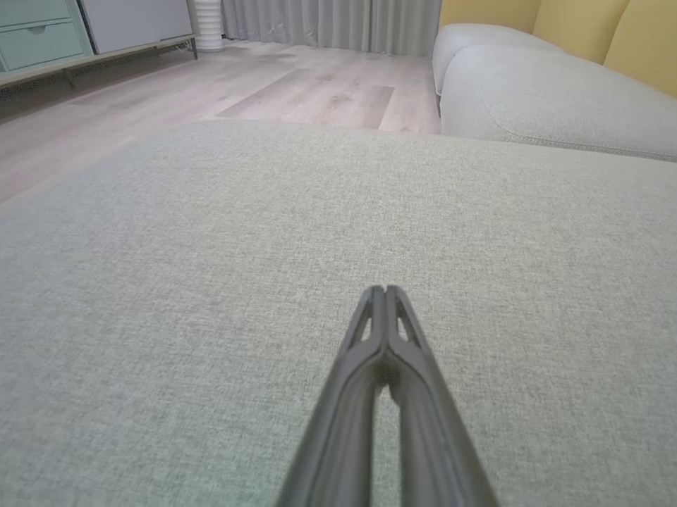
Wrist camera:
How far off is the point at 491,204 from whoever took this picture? approx. 24.1 centimeters
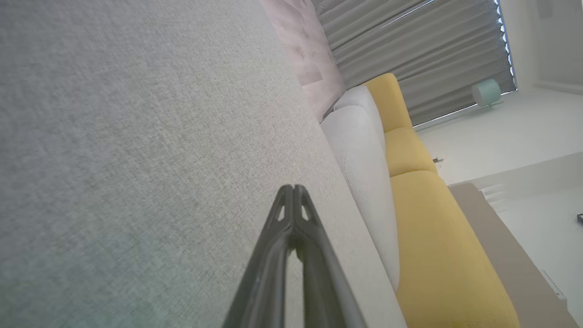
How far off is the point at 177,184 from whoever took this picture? approx. 12.9 centimeters
